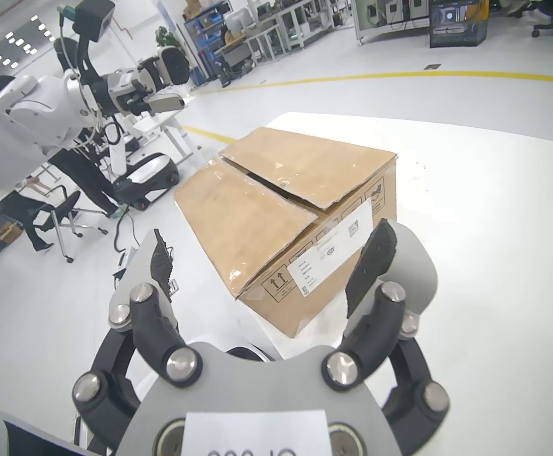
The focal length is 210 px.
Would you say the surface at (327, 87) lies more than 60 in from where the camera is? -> yes
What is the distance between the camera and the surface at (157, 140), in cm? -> approximately 341.2 cm
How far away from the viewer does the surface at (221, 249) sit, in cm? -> approximately 25.1 cm
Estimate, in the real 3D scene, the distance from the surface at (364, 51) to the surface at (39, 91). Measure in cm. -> approximately 349.4 cm
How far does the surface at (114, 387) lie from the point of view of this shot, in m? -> approximately 0.060 m
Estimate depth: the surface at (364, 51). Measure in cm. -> approximately 263.6 cm
